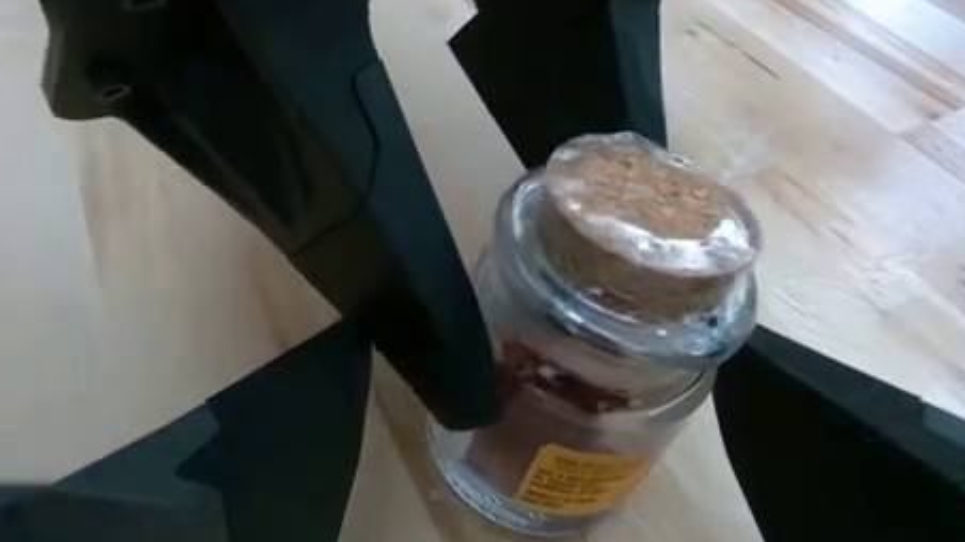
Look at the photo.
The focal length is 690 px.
if the fingers only open to 2 centimeters, is the jar too wide for them? (yes/no) Yes.
Tell me whether the jar needs to go down or up in the image to reach the orange label. down
